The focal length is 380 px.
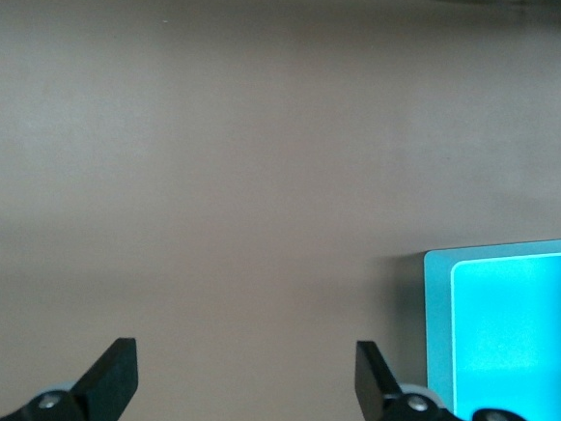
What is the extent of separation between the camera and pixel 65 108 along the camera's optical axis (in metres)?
0.49

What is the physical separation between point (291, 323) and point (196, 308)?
0.453 ft

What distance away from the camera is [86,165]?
1.651ft

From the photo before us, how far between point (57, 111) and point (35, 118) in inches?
1.24

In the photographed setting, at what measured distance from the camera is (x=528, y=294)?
551 millimetres

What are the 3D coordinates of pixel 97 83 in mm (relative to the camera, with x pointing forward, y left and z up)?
(492, 245, 169)

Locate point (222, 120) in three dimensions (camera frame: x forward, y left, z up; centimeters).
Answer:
(50.4, 7.8, 12.2)

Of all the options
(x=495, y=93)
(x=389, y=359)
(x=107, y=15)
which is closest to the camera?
(x=107, y=15)

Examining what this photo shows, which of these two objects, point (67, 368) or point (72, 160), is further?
point (67, 368)

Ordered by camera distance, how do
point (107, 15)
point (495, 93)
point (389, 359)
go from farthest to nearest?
point (389, 359) → point (495, 93) → point (107, 15)

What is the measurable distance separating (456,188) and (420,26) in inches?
8.89

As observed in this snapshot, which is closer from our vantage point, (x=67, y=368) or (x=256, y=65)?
(x=256, y=65)

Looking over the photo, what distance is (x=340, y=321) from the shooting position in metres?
0.54

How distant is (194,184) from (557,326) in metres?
0.57

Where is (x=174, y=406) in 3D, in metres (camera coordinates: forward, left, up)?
(0.547, 0.158, -0.292)

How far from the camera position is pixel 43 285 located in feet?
1.70

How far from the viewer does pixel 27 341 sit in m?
0.53

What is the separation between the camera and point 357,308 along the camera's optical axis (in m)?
0.54

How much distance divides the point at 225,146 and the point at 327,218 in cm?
17.3

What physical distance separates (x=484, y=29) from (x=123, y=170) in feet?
1.72

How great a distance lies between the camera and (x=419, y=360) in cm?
55.6

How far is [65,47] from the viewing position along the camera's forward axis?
0.48 m

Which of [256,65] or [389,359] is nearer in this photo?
[256,65]
